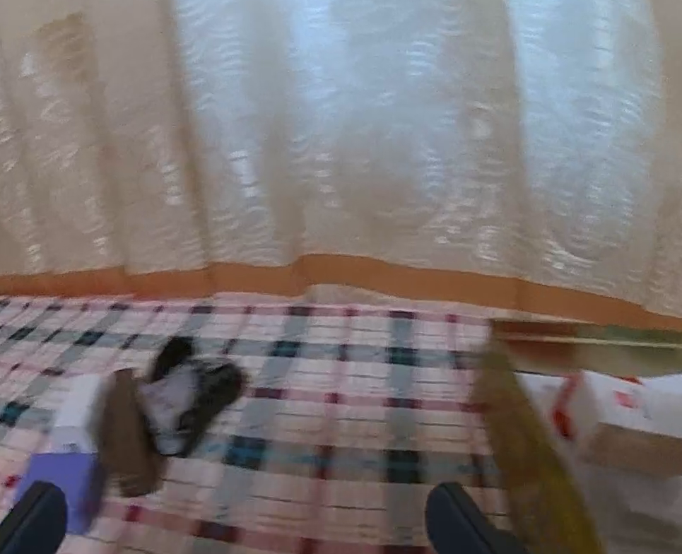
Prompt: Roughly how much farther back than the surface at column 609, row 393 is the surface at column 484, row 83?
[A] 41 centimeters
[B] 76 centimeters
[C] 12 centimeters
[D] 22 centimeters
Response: C

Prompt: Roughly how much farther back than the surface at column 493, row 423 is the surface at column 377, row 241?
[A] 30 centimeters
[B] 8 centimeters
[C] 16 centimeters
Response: C

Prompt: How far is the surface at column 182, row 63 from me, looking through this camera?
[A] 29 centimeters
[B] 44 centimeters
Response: A

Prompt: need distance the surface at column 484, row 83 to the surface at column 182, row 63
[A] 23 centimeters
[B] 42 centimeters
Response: A

